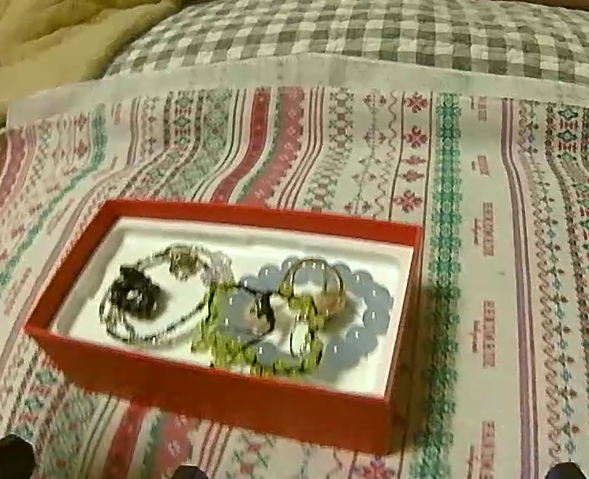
depth to pixel x=368, y=283	21.8 cm
pixel x=544, y=11-pixel x=197, y=444 closer to camera	pixel x=197, y=444
direct distance pixel x=383, y=408–pixel x=197, y=444	10.2 cm
lens-to-pixel x=127, y=436 distance	22.1 cm
distance from pixel x=368, y=283 to pixel x=127, y=436	14.2 cm
closer to viewer pixel x=438, y=415 vs pixel x=383, y=408	pixel x=383, y=408
